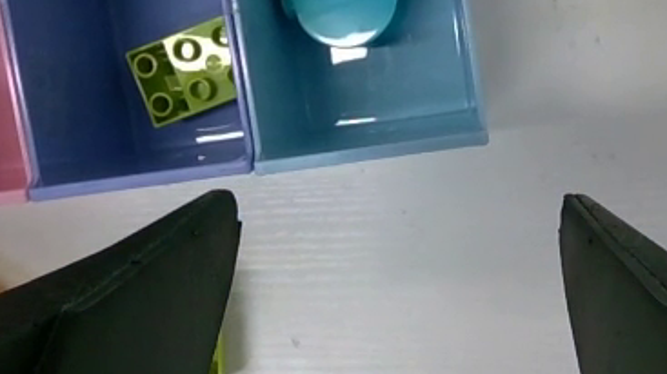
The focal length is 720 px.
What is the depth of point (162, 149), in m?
0.294
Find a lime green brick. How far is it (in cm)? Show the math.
Pixel: (182, 73)
Edges: (173, 34), (203, 112)
Apparent size = sqrt((203 - 173)^2 + (112 - 34)^2) = 84 px
Real size: about 3.2 cm
Distance from the camera = focal length * real size / apparent size = 720 * 3.2 / 84 = 27.4 cm
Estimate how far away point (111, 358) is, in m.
0.092
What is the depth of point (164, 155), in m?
0.285
